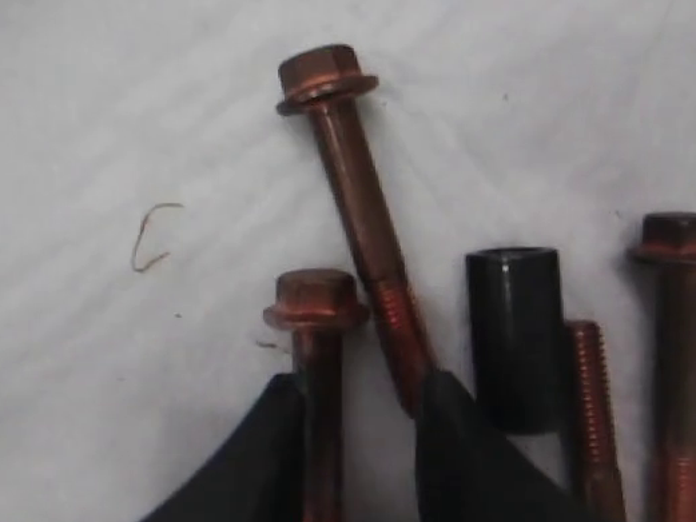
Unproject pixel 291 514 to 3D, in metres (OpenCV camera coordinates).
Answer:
(-0.009, 0.041, 0.107)

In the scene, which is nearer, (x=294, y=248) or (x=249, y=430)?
(x=249, y=430)

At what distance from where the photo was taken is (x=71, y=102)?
130 mm

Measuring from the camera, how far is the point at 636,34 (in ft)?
0.412

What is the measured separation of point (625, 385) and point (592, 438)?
0.044 ft

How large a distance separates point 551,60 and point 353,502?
0.096 meters

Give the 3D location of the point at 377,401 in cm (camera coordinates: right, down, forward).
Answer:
(0.6, 2.8, 13.3)

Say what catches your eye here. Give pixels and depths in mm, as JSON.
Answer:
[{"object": "black sleeve", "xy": [514, 337], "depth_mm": 120}]

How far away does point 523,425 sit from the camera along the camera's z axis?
0.399ft

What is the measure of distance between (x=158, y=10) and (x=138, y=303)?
0.058 meters

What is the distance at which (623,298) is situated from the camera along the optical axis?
130 mm

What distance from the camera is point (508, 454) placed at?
0.308 ft

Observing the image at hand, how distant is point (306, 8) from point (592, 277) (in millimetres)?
77

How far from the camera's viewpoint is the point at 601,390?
12.6cm

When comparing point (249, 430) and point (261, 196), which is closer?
point (249, 430)

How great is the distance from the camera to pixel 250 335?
0.133 meters

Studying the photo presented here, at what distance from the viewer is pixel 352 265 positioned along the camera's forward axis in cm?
13.1
